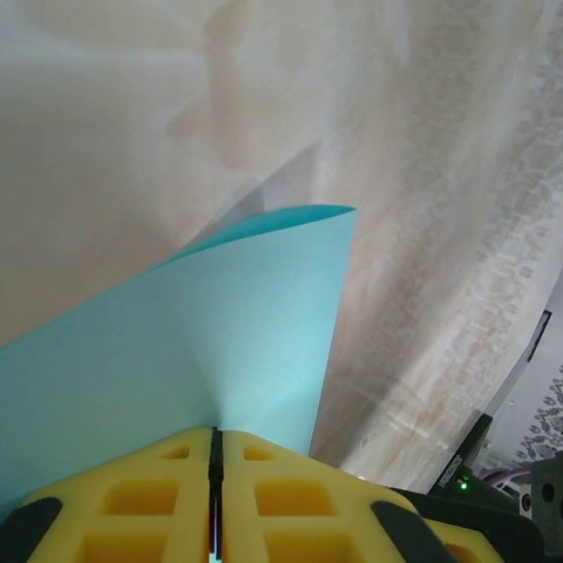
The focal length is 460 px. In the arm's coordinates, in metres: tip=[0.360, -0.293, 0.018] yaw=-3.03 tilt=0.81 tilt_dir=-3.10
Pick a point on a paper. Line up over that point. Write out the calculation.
Paper: pixel (216, 337)
Going straight down, the gripper lands at: (207, 446)
Error right in the image: about 0.001 m
Error up in the image: about 0.028 m
Image right, in the arm's axes = (cos(yaw), sin(yaw)) = (cos(-3.03), sin(-3.03)) = (-0.994, -0.111)
Image up, in the arm's axes = (-sin(yaw), cos(yaw)) = (0.111, -0.994)
Move = error right * image right + error up * image up = 0.001 * (-0.994, -0.111) + 0.028 * (0.111, -0.994) = (0.002, -0.028) m
Target = tip + move = (0.360, -0.293) + (0.002, -0.028) = (0.362, -0.321) m
Length of the move = sqrt(0.002^2 + (-0.028)^2) = 0.028 m
Lined up to begin with (within 0.02 m)? 0.028 >= 0.02, so no
